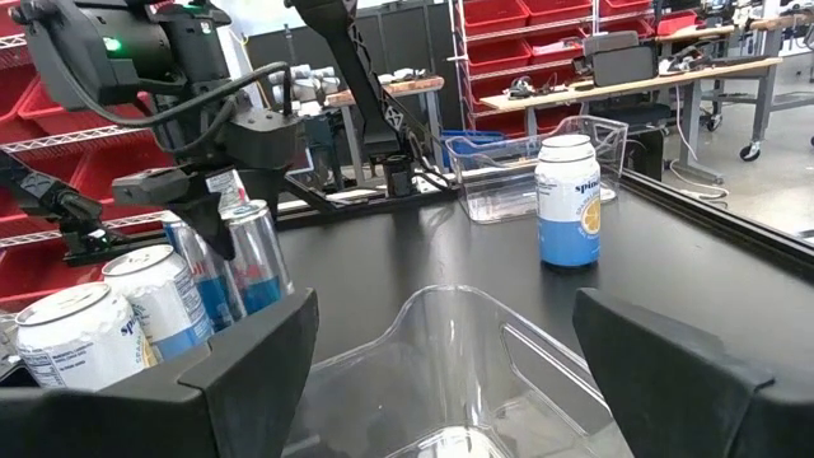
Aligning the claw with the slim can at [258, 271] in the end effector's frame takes 15.4 centimetres to the left and 12.0 centimetres down.
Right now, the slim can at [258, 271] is 32.6 centimetres from the gripper tips.
